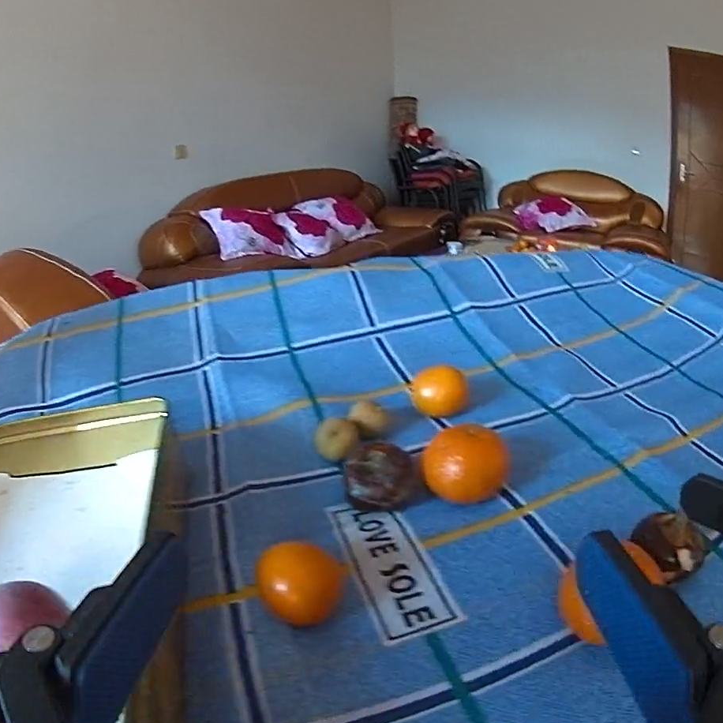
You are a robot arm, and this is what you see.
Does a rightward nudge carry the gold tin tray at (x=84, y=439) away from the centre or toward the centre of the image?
toward the centre
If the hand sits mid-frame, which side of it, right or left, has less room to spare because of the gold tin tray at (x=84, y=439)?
left
